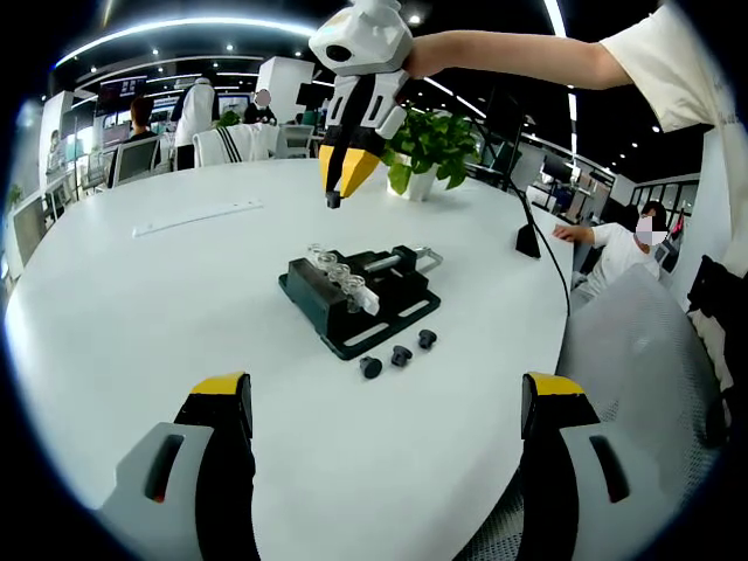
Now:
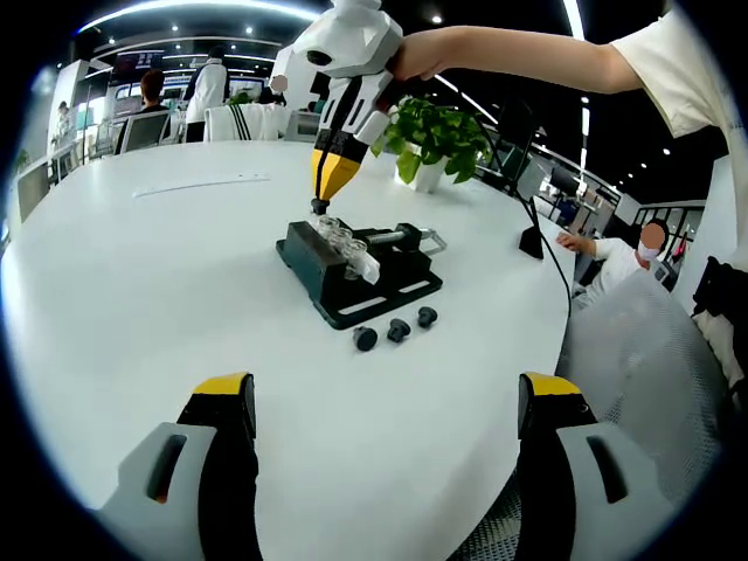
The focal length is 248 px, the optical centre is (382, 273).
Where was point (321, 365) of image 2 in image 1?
[334, 396]
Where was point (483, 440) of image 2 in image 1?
[484, 449]
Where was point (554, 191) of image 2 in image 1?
[548, 179]
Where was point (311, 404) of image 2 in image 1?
[329, 433]
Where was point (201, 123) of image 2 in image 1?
[191, 146]
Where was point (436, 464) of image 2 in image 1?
[442, 474]
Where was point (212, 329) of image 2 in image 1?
[231, 372]
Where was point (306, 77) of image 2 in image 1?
[290, 90]
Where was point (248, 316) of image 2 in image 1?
[262, 356]
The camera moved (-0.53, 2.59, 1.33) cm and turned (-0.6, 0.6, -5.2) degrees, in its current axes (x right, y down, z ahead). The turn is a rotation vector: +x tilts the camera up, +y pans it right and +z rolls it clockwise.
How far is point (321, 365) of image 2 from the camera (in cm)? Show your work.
Match in image 1: (334, 396)
Lens distortion: too large to triangulate
Depth: about 15.9 cm
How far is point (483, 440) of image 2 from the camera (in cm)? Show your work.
Match in image 1: (484, 449)
Lens distortion: too large to triangulate
Depth: about 13.4 cm
